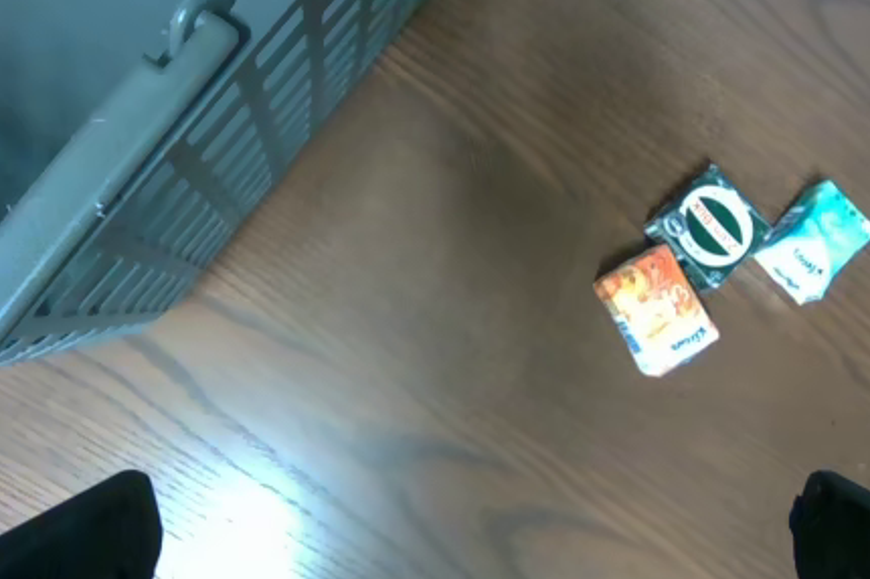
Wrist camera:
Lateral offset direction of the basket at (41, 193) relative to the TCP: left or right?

From what I can see, left.

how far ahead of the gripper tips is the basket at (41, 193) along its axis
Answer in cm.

Estimated 9.3cm.

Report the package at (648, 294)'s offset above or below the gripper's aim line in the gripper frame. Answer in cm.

You'd move 12.6cm down.

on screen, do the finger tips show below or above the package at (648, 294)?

The finger tips appear below the package at (648, 294) in the photo.

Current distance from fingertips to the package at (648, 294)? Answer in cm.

My estimate: 35.4cm.

